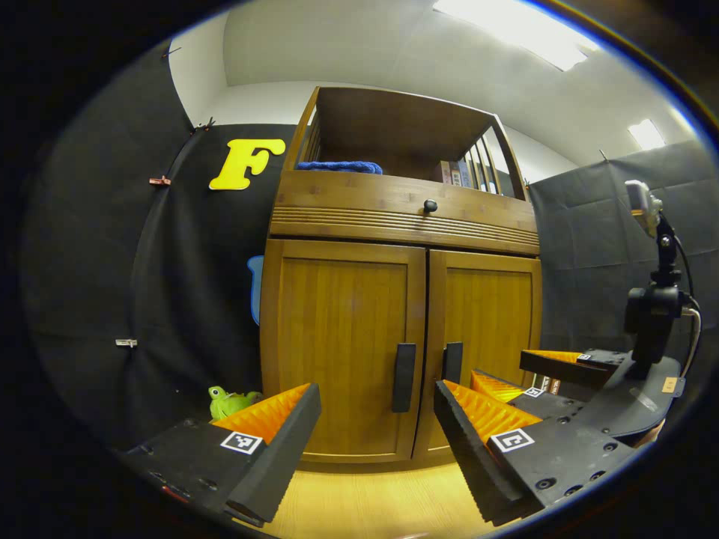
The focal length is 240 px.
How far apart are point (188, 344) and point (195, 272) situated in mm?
316

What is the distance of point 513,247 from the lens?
424 mm

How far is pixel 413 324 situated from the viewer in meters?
0.388

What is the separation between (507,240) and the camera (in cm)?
42.6

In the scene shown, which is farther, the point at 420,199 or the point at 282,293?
the point at 420,199

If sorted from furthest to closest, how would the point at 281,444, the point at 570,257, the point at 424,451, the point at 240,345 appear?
1. the point at 570,257
2. the point at 240,345
3. the point at 424,451
4. the point at 281,444

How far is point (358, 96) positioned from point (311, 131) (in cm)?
19.8

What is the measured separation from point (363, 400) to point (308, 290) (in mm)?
241

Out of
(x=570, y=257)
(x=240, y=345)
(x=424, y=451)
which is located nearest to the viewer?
(x=424, y=451)

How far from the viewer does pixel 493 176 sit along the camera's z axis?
1.979ft

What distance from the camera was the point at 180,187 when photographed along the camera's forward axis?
767 mm

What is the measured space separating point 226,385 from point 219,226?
2.234 ft

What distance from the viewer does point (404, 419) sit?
35.8 centimetres

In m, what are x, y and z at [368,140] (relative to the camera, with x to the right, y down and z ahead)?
(0.025, -0.557, 0.789)

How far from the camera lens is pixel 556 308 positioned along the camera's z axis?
90.6 centimetres

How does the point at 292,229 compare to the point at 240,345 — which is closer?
the point at 292,229

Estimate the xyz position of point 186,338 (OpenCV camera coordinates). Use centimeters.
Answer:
(-66.5, 29.3, 70.4)

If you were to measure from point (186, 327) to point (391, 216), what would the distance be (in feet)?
2.791

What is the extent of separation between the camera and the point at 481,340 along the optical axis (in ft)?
1.282

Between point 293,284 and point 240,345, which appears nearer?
point 293,284

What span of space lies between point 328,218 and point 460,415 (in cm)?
38.2

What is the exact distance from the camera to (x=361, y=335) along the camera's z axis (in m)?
0.385

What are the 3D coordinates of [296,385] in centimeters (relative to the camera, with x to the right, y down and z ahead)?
(-11.2, 22.8, 36.4)
